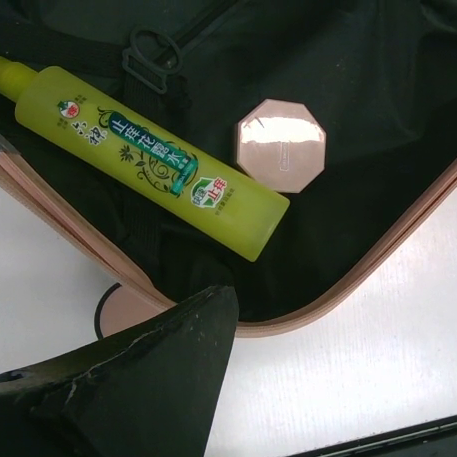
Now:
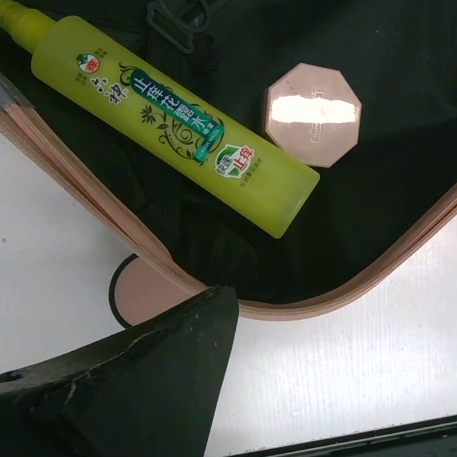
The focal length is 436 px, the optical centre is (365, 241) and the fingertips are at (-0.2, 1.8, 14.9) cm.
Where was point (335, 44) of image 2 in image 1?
[299, 79]
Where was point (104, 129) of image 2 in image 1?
[85, 168]
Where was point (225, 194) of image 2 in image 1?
[201, 223]
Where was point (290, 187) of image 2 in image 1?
[262, 213]
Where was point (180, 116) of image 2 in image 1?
[157, 153]
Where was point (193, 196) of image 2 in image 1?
[171, 226]
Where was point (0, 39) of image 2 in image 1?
out of view
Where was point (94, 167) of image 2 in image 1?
[77, 205]
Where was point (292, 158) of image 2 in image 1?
[263, 186]
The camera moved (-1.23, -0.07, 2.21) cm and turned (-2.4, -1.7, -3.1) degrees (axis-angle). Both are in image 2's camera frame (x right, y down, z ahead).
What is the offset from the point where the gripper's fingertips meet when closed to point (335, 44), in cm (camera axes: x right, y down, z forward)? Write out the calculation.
Same point in image 1: (299, 79)
Lens distortion: small
Without the rotation = (299, 79) rotated by (2.4, 1.7, 3.1) degrees = (321, 55)
Disparity in x = 321 - 335 = -14 px
Pixels from centre = 321 - 365 = -44 px
Depth = (focal length * move right - pixels from centre * move ahead) / disparity = (436 * (-1.23) - (-44) * 2.21) / (-14) = (-536.28 - (-97.24)) / (-14) = -439.04 / (-14) = 31.4 cm
Right of the camera = (x - centre x) * depth / focal length = (335 - 365) * 31.4 / 436 = -2.2 cm
Down from the camera = (y - centre y) * depth / focal length = (44 - 241) * 31.4 / 436 = -14.2 cm
From the fingertips = (right, down, depth) - fingertips = (-2.2, -14.2, 31.4) - (-0.2, 1.8, 14.9) = (-2.0, -16.0, 16.5) cm
Between the fingers? no
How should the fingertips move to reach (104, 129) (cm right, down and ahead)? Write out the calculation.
Same point in image 1: (85, 168)
Lens distortion: small
Without the rotation = (85, 168) rotated by (2.4, 1.7, 3.1) degrees = (105, 136)
Disparity in y = 136 - 129 = 7 px, too small to triangulate
Depth ~ 25.3 cm
Right of the camera ~ -15.3 cm
Down from the camera ~ -6.6 cm
From the fingertips = (right, down, depth) - fingertips = (-15.3, -6.6, 25.3) - (-0.2, 1.8, 14.9) = (-15.1, -8.4, 10.4) cm
Between the fingers? no
